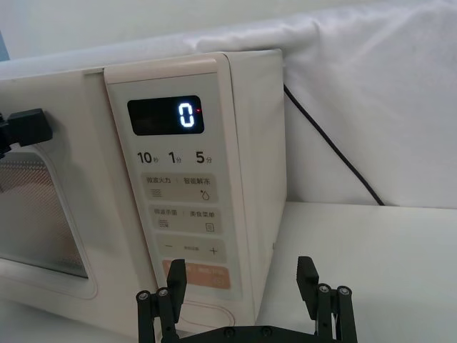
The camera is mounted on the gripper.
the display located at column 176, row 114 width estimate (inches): 1
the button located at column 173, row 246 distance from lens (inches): 9
